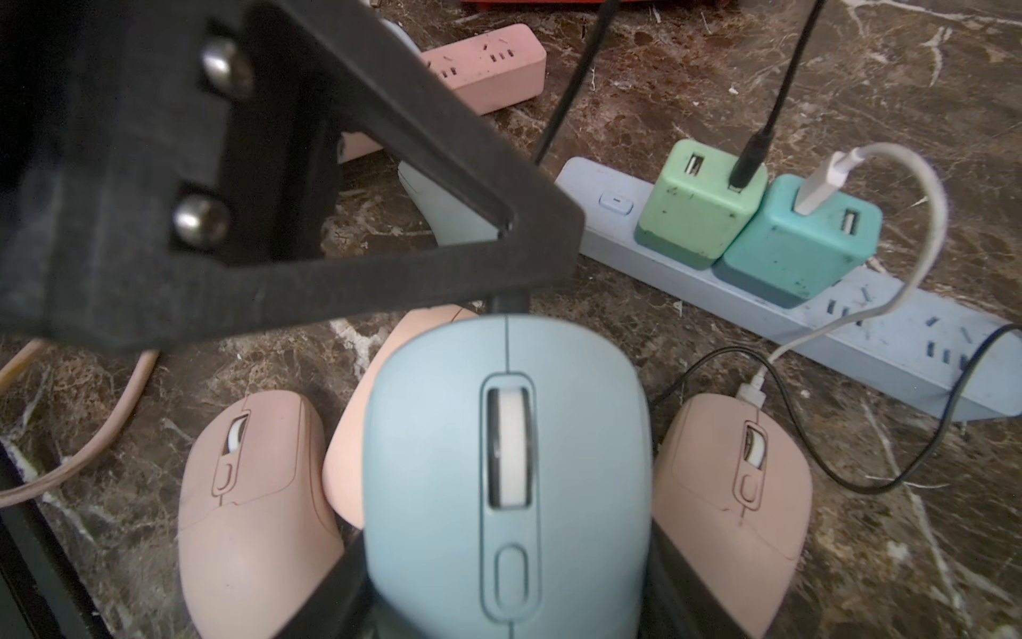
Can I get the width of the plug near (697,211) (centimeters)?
3.9 centimeters
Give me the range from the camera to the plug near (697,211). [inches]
6.1 inches
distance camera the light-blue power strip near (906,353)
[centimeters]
16.3 centimeters
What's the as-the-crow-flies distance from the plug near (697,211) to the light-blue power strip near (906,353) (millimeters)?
116 millimeters
